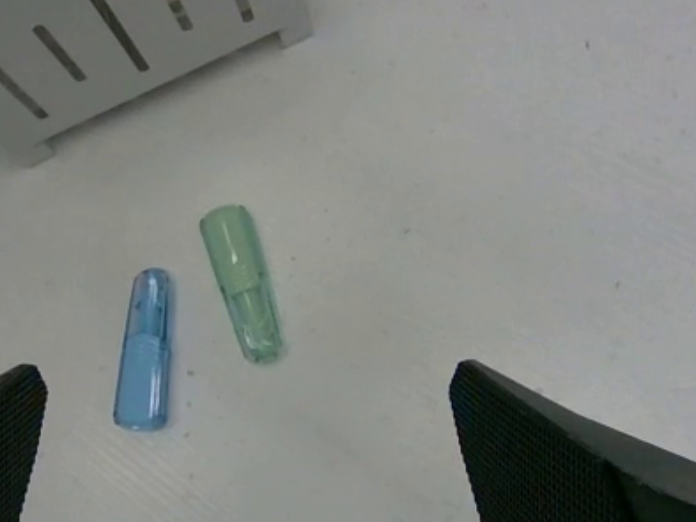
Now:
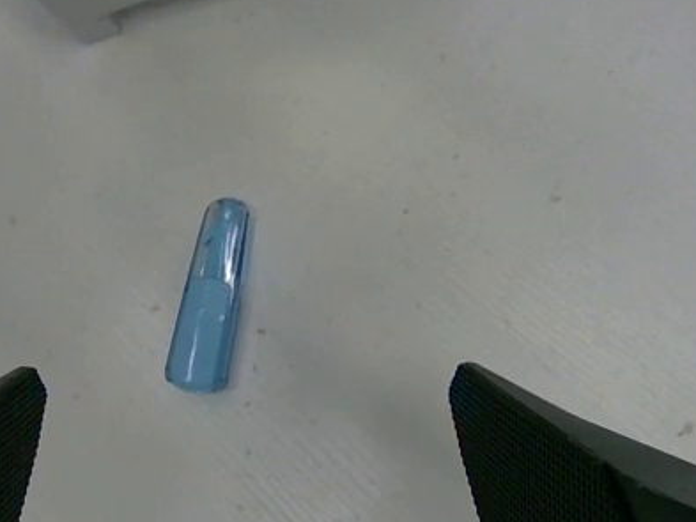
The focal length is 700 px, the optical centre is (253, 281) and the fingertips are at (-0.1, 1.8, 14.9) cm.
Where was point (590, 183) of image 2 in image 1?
[431, 215]
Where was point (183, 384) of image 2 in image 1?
[129, 425]
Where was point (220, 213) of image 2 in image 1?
[146, 281]
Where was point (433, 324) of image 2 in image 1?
[327, 344]
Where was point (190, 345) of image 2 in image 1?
[132, 391]
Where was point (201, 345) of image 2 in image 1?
[141, 390]
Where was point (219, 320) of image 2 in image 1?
[154, 367]
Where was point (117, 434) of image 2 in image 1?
[78, 479]
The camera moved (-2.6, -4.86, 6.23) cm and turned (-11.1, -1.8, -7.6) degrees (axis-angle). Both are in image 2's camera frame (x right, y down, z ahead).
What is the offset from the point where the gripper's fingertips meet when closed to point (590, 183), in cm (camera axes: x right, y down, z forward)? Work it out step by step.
In image 1: (431, 215)
Lens distortion: small
Corrected for the turn = (431, 215) rotated by (11.1, 1.8, 7.6) degrees = (478, 100)
Disparity in x = 478 − 590 = -112 px
Pixels from centre = 478 − 253 = 225 px
Depth = (focal length × move right − pixels from centre × move ahead) / disparity = (700 × (-2.6) − 225 × 6.23) / (-112) = (-1820 − 1401.75) / (-112) = -3221.75 / (-112) = 28.8 cm
Right of the camera ≈ 14.0 cm
Down from the camera ≈ -4.1 cm
Offset = (right, down, depth) − fingertips = (14.0, -4.1, 28.8) − (-0.1, 1.8, 14.9) = (14.1, -5.9, 13.9) cm
Would closing now pinch that exact spot? no
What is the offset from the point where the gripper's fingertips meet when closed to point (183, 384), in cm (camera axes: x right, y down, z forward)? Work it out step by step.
In image 1: (129, 425)
Lens distortion: small
Corrected for the turn = (129, 425) rotated by (11.1, 1.8, 7.6) degrees = (145, 272)
Disparity in y = 272 − 384 = -112 px
Pixels from centre = 272 − 281 = -9 px
Depth = (focal length × move down − pixels from centre × move ahead) / disparity = (700 × (-4.86) − (-9) × 6.23) / (-112) = (-3402 − (-56.07)) / (-112) = -3345.93 / (-112) = 29.9 cm
Right of the camera = (x − centre x) × depth / focal length = (183 − 253) × 29.9 / 700 = -3.0 cm
Down from the camera = (y − centre y) × depth / focal length = (384 − 281) × 29.9 / 700 = 4.4 cm
Offset = (right, down, depth) − fingertips = (-3.0, 4.4, 29.9) − (-0.1, 1.8, 14.9) = (-2.9, 2.6, 15.0) cm
Would closing now pinch that exact spot? no
